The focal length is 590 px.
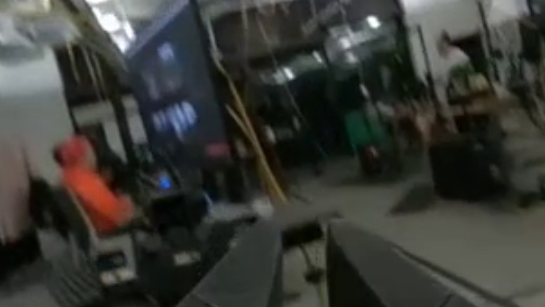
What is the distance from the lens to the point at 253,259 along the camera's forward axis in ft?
0.29

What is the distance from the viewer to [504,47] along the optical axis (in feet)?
17.32

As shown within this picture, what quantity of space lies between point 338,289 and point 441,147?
17.294ft

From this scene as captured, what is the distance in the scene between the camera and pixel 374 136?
572.1 centimetres

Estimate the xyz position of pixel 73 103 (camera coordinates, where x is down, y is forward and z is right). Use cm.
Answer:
(-43.0, 503.3, -172.7)

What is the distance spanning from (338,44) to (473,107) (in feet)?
4.64

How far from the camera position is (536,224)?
408.1 centimetres

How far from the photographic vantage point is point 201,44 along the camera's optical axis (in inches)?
46.74

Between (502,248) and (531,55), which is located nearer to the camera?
(502,248)

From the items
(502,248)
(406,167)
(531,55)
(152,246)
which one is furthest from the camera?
(406,167)

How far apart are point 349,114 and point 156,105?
4.42 metres

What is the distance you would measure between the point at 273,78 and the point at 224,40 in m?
0.60

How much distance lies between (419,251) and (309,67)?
231.2 cm

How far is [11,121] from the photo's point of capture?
497.3cm

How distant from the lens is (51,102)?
16.475 ft

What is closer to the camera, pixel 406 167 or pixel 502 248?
pixel 502 248

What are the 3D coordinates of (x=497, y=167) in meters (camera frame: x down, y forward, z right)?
(0.110, 4.909, 1.846)

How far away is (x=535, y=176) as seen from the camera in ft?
15.99

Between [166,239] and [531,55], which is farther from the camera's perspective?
[531,55]

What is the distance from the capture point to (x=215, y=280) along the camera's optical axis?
0.08 metres

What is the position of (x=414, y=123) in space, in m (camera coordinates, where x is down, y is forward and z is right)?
(-0.286, 5.675, 1.347)

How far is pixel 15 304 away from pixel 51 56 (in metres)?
4.04

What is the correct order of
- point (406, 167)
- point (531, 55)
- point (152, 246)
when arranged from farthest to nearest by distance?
point (406, 167) → point (531, 55) → point (152, 246)
